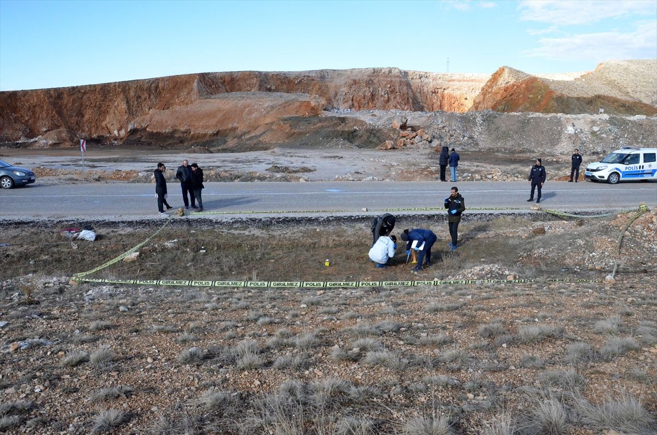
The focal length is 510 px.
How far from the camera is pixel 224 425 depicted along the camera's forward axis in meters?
4.02

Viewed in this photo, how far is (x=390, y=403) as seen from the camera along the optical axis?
170 inches

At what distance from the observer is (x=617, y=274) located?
35.0ft

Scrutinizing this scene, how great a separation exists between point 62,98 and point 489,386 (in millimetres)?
80551

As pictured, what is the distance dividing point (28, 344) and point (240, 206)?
11.1 metres

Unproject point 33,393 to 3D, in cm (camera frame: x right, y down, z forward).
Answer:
(-263, 157, 457)

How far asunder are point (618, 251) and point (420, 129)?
3111 centimetres

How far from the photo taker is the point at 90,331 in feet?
20.9

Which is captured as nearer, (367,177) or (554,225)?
(554,225)

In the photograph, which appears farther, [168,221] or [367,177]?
[367,177]

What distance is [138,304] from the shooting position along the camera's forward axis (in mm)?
8047

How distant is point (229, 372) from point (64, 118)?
77.3 metres

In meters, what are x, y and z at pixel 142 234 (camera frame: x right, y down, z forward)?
(-4.90, 0.45, 13.48)

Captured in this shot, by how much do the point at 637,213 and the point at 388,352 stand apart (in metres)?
10.7

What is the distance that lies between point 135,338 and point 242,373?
6.16 feet

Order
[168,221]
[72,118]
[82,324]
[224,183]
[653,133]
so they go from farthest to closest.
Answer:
[72,118]
[653,133]
[224,183]
[168,221]
[82,324]

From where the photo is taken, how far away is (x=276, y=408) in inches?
163

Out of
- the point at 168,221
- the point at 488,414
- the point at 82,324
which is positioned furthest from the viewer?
the point at 168,221

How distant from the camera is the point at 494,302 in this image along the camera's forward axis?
783cm

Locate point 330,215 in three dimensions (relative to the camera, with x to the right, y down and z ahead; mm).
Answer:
(74, -66, 15367)

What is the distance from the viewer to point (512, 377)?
4.84m

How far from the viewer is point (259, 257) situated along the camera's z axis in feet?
41.4
